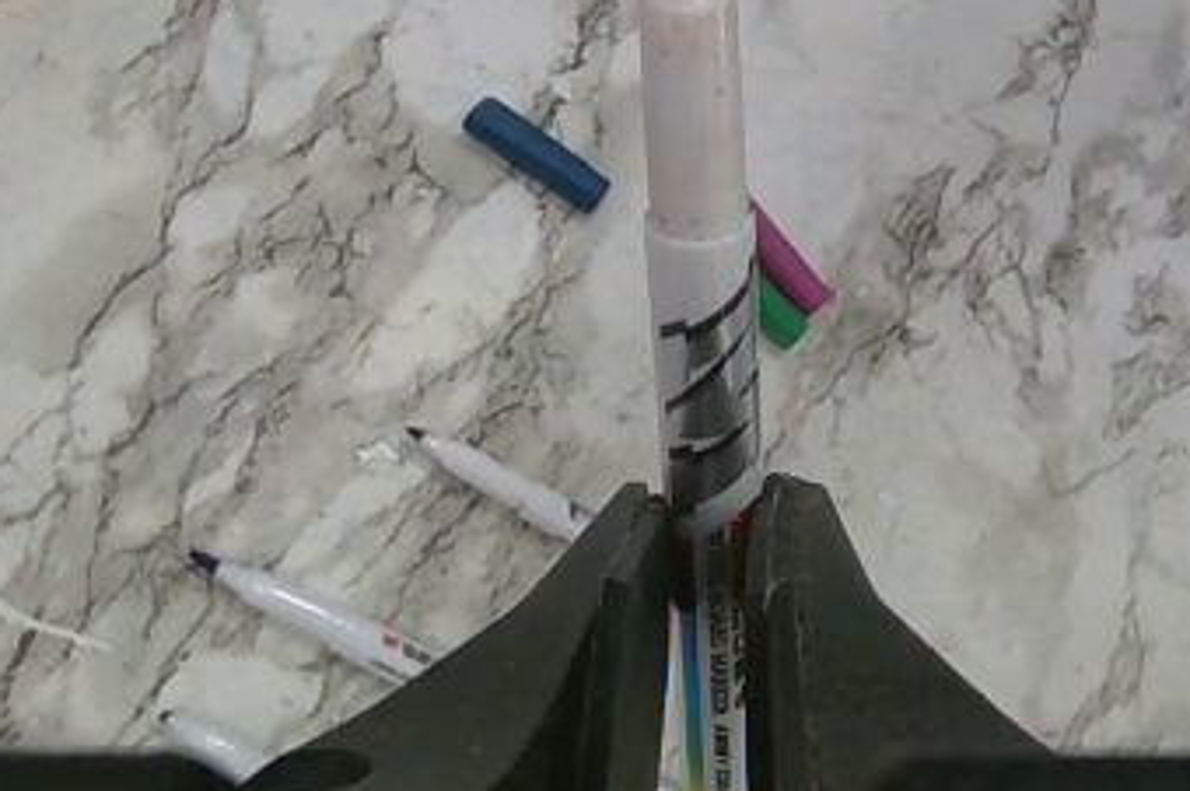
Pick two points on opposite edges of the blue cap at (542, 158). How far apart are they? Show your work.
Physical size ≈ 4.1 cm
Endpoints: (471, 109), (601, 198)
Size in the image = √((601 - 471)² + (198 - 109)²) = 158 px
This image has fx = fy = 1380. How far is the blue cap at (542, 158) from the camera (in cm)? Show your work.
Distance from the camera = focal length · physical size / size in the image = 1380 · 4.1 / 158 = 35.8 cm
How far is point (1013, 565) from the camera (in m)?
0.40
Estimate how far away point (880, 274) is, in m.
0.42
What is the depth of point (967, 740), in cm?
8.1
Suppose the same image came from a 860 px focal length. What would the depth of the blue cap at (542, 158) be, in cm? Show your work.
Distance from the camera = focal length · physical size / size in the image = 860 · 4.1 / 158 = 22.3 cm
